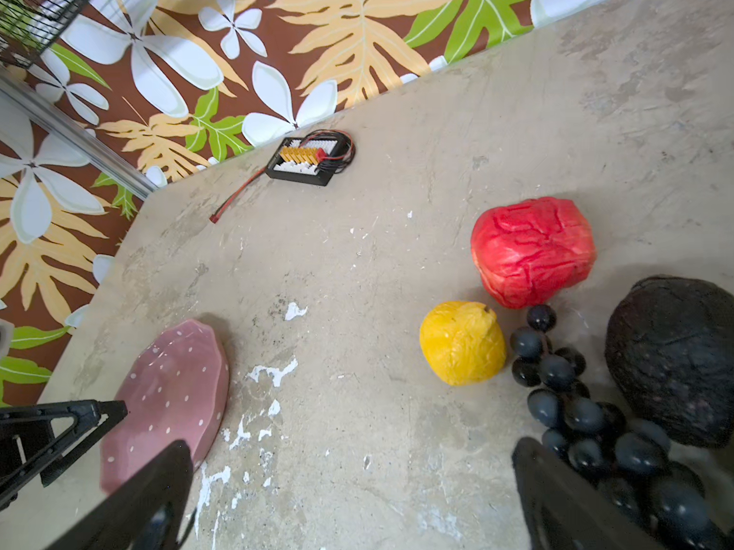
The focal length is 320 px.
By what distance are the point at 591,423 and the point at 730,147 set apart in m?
0.226

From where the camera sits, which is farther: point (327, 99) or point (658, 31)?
point (327, 99)

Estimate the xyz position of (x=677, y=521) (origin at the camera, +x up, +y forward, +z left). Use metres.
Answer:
(-0.092, 0.136, -0.124)

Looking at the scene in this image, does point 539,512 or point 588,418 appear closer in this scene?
point 539,512

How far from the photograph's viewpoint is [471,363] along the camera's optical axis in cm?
21.6

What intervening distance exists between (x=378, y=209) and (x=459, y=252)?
4.53 inches

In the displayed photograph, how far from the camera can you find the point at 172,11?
1.503 ft

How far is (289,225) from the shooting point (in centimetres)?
44.3

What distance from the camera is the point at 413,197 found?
0.362 metres

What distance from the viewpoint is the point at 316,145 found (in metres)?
0.470

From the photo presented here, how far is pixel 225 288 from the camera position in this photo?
44.5 centimetres

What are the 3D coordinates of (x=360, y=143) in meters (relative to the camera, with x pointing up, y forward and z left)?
(0.172, 0.454, 0.010)

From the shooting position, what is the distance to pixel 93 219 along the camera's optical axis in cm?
69.9

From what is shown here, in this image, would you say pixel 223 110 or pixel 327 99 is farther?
pixel 223 110

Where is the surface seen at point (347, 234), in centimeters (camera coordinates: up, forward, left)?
(4.5, 38.0, 2.4)

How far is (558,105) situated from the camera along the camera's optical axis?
13.02 inches

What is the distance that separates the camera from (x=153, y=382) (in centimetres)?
40.1

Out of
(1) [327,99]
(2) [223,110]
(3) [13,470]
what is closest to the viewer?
(3) [13,470]

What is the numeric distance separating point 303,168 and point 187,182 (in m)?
0.374

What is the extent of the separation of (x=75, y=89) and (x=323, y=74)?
19.62 inches

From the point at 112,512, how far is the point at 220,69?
0.618 metres

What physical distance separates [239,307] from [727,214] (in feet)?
1.479

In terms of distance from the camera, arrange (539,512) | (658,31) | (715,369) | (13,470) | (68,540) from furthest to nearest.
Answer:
(658,31), (13,470), (715,369), (539,512), (68,540)
